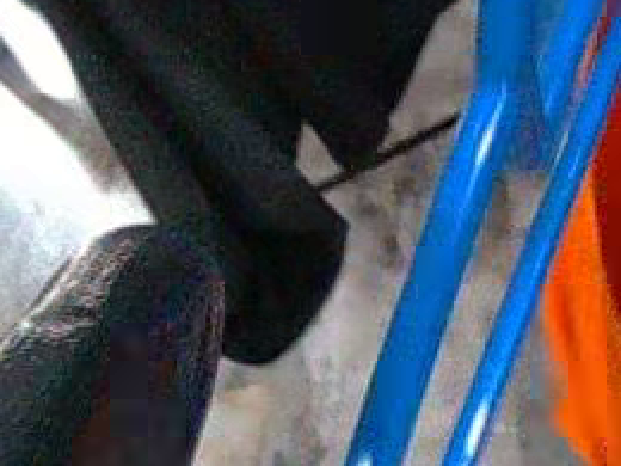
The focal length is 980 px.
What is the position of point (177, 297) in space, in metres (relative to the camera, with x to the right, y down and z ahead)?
(-0.012, 0.006, 0.090)

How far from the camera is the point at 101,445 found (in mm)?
72

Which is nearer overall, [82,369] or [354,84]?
[82,369]

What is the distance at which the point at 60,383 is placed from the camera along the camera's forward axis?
0.240ft

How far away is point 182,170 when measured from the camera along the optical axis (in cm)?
71.9

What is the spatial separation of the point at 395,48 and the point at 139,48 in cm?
29.0

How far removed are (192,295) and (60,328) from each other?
16mm

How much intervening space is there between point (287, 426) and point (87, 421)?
1.093 m

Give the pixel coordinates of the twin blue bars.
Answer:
[440,264]

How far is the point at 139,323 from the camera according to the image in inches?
3.26

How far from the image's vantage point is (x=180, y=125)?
2.332 ft

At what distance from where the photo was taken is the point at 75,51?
67.4 cm

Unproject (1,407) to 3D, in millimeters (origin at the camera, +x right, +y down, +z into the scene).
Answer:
(-21, 12, 72)

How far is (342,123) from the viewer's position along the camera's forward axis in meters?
0.858

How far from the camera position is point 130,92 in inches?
27.23
